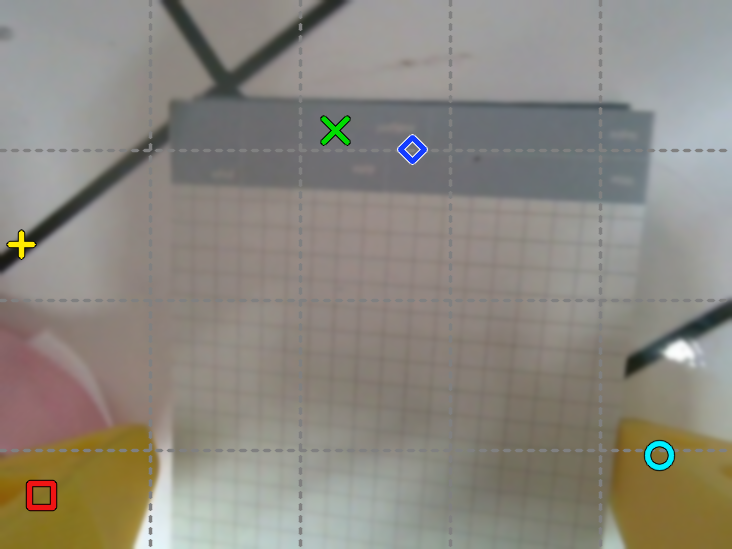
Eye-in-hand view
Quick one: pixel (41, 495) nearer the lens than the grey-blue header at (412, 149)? Yes.
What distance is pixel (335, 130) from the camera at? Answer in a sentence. The depth is 92 mm.
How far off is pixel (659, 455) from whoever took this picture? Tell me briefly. Roughly 74 mm from the viewpoint.
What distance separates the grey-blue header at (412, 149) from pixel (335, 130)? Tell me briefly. Straight line: 16 mm.
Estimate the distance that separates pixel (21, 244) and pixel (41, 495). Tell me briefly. About 73 mm, straight-line.
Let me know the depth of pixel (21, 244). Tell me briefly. About 111 mm.
